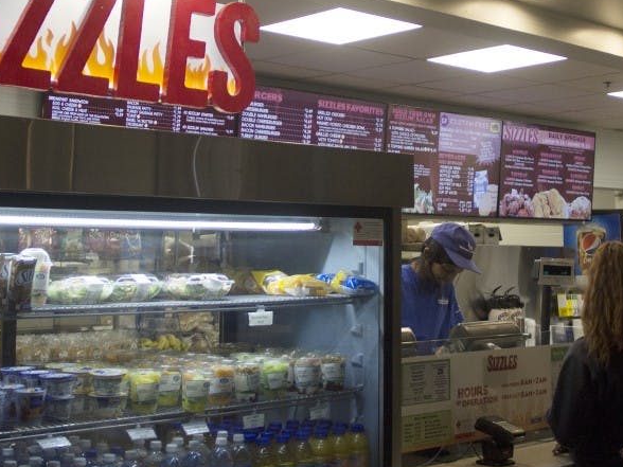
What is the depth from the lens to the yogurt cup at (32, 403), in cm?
248.4
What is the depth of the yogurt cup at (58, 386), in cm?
256.8
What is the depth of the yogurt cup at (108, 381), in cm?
266.4
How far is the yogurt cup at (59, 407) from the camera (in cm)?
256.2
